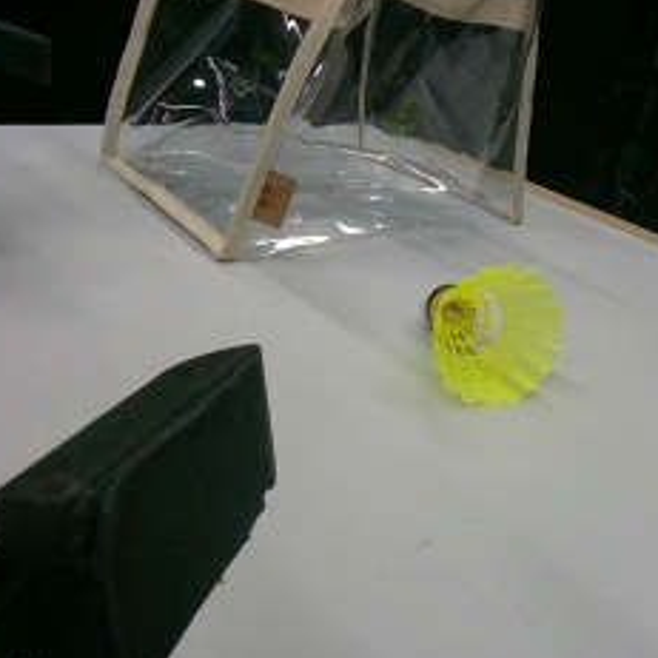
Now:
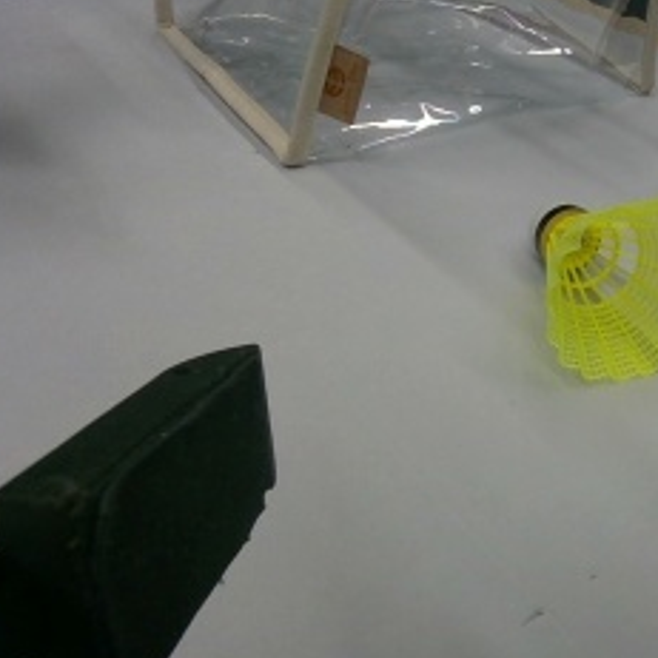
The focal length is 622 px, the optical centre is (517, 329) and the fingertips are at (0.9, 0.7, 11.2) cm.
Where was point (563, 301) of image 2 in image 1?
[447, 353]
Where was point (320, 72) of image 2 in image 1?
[256, 188]
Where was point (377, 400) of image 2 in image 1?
[302, 417]
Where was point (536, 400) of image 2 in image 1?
[427, 417]
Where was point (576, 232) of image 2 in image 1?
[455, 302]
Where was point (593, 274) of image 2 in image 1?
[471, 336]
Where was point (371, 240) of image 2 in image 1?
[294, 312]
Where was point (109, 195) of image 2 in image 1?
[65, 276]
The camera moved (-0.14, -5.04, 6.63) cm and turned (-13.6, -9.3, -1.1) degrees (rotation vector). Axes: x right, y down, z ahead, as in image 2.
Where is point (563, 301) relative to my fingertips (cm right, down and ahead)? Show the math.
Same point in image 1: (447, 353)
Lens distortion: small
Without the rotation = (447, 353) rotated by (13.6, 9.3, 1.1) degrees = (549, 203)
Shift in y = 203 - 301 = -98 px
Pixels from centre = 203 - 329 = -126 px
Depth = (focal length * move down - pixels from centre * move ahead) / shift = (622 * (-5.04) - (-126) * 6.63) / (-98) = (-3134.88 - (-835.38)) / (-98) = -2299.5 / (-98) = 23.5 cm
Right of the camera = (x - centre x) * depth / focal length = (563 - 517) * 23.5 / 622 = 1.7 cm
Down from the camera = (y - centre y) * depth / focal length = (301 - 329) * 23.5 / 622 = -1.1 cm
Offset = (right, down, depth) - fingertips = (1.7, -1.1, 23.5) - (0.9, 0.7, 11.2) = (0.8, -1.8, 12.3) cm
Between the fingers? no
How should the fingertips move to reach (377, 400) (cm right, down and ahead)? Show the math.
Same point in image 1: (302, 417)
Lens distortion: small
Without the rotation = (302, 417) rotated by (13.6, 9.3, 1.1) degrees = (411, 265)
Shift in y = 265 - 400 = -135 px
Pixels from centre = 265 - 329 = -64 px
Depth = (focal length * move down - pixels from centre * move ahead) / shift = (622 * (-5.04) - (-64) * 6.63) / (-135) = (-3134.88 - (-424.32)) / (-135) = -2710.56 / (-135) = 20.1 cm
Right of the camera = (x - centre x) * depth / focal length = (377 - 517) * 20.1 / 622 = -4.5 cm
Down from the camera = (y - centre y) * depth / focal length = (400 - 329) * 20.1 / 622 = 2.3 cm
Offset = (right, down, depth) - fingertips = (-4.5, 2.3, 20.1) - (0.9, 0.7, 11.2) = (-5.4, 1.6, 8.9) cm
Between the fingers? no
